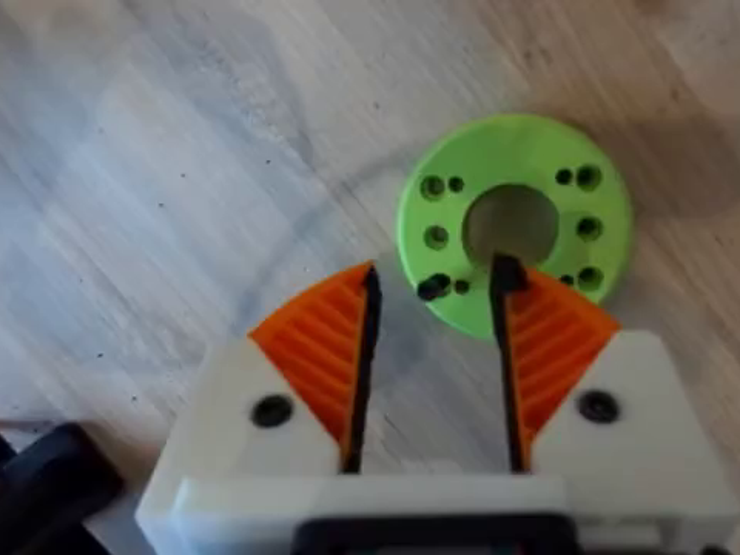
Operator: Hey, which is nearer the camera, the spot at pixel (42,154) or the green disc seen at (514,224)?
Robot: green disc seen at (514,224)
Operator: So how far away from us is the spot at pixel (435,381) in this picture? Give it in m. Leave out the unit.
Robot: 0.257
Operator: Work out how far the spot at pixel (435,381) is from the green disc seen at (514,224). Give it in m. Leave out the unit.
Robot: 0.081
Operator: Distance of the spot at pixel (322,153) from camera < 0.61 m? Answer yes or no.
Robot: yes
Operator: What's the camera's distance to the spot at pixel (259,424)? Give it in m. Leave out the unit.
Robot: 0.145
Operator: Which is farther away in this picture, the spot at pixel (722,358) or the spot at pixel (585,333)?
Robot: spot at pixel (722,358)
Operator: How far away from the viewer does the spot at pixel (128,45) sit? Give it in m. Leave out the unit.
Robot: 0.255
